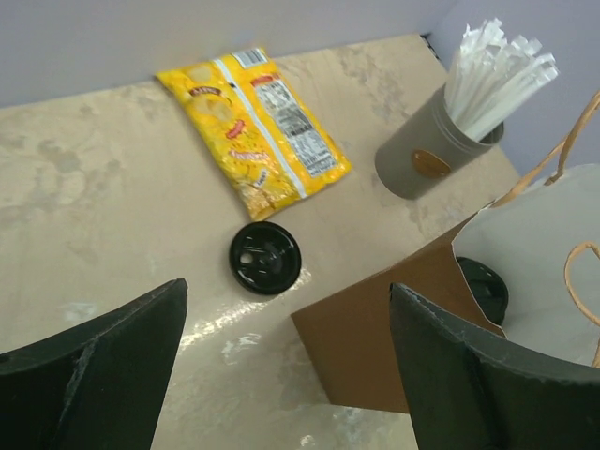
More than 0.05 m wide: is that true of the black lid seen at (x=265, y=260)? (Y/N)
Y.
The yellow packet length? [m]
Around 0.224 m.
